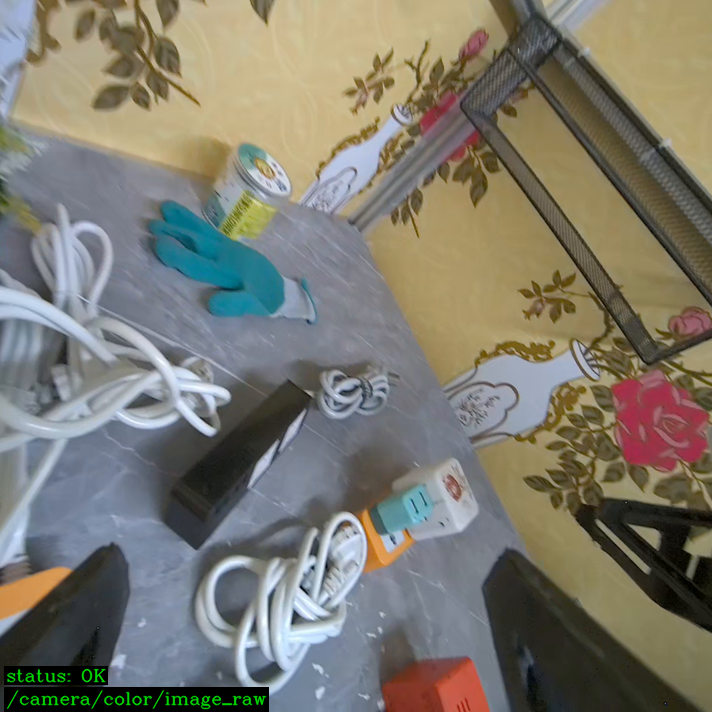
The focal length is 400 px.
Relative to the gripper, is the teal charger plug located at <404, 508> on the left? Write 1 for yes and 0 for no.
0
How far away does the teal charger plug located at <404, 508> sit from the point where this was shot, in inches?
14.2
